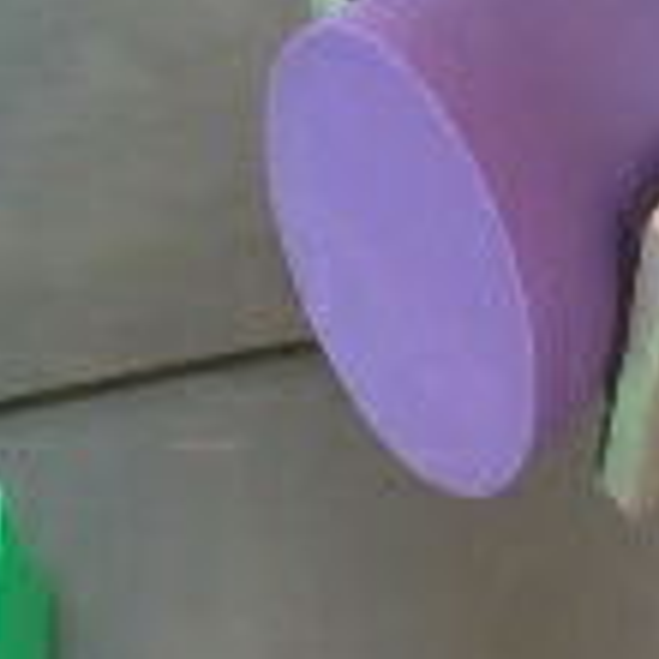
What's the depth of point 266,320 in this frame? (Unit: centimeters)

38 centimeters

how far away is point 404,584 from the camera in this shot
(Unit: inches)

13 inches

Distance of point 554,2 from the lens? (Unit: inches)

5 inches

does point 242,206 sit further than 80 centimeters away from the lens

No

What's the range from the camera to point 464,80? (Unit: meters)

0.11 meters

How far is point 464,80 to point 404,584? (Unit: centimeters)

24 centimeters

